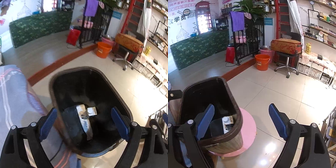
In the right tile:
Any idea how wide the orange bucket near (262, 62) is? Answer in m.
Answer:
0.259 metres
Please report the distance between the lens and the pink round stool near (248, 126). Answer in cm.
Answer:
44.6 centimetres
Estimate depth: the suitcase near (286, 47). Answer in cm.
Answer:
105.6 centimetres
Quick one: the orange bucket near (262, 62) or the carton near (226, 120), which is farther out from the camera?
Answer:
the orange bucket
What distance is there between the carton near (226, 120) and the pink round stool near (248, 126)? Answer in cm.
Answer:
15.6 centimetres
